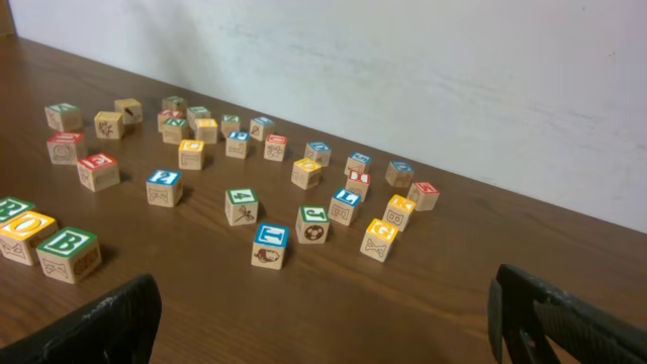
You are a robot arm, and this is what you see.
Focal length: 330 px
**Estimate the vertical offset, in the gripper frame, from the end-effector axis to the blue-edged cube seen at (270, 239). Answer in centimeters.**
11.1 cm down

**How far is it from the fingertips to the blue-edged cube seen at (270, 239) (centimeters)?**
Approximately 22.6 cm

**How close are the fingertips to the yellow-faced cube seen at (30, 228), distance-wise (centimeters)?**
Approximately 30.1 cm

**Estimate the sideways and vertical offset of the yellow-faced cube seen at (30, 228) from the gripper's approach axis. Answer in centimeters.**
24.4 cm to the left, 7.8 cm down

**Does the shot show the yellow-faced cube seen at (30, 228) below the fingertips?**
No

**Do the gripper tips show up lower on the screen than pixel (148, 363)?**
No

